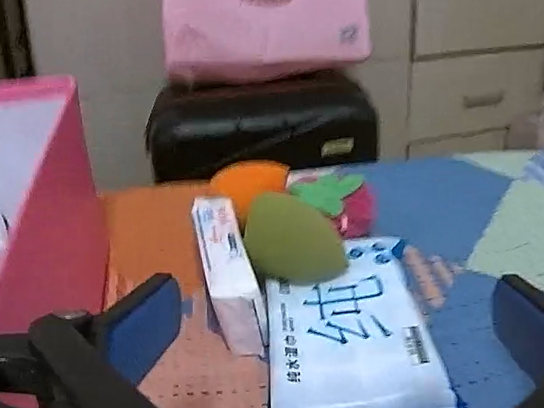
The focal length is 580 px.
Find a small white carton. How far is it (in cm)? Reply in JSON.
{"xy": [229, 282], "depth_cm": 25.4}
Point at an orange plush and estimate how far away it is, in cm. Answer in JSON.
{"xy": [248, 179], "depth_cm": 34.7}
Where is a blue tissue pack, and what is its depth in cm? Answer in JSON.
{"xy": [353, 340], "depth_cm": 25.4}
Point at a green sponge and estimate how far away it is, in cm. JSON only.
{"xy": [291, 243], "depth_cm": 28.0}
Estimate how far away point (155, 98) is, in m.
0.955
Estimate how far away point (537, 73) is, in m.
1.240
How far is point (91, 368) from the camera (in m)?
0.080
